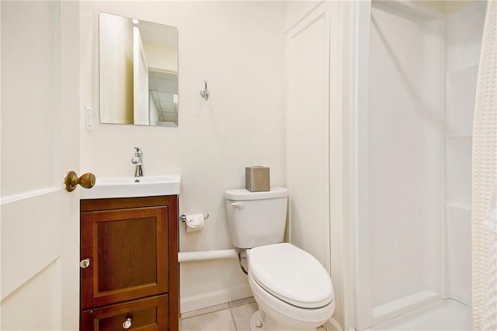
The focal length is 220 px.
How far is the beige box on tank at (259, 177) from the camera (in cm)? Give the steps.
Endpoints: (257, 165), (257, 192)
Actual size: about 16.3 cm
Size in the image = 192 - 165 = 27 px
Depth = focal length * actual size / size in the image = 220 * 16.3 / 27 = 132.8 cm
